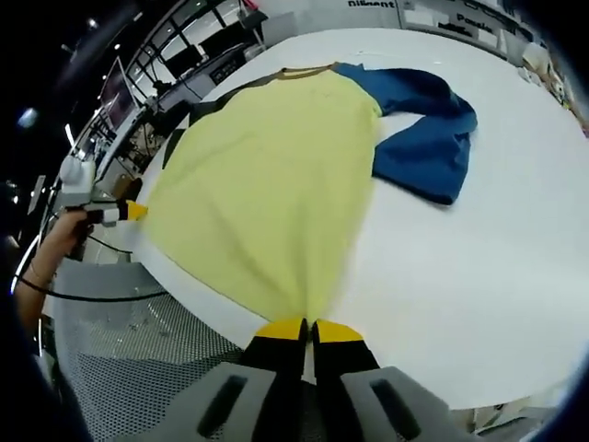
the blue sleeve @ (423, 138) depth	149 mm
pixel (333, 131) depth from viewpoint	193 mm
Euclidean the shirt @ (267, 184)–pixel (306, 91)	187 mm
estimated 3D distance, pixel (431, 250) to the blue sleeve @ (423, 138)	111 mm
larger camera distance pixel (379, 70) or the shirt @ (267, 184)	pixel (379, 70)
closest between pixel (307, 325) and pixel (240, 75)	pixel (307, 325)
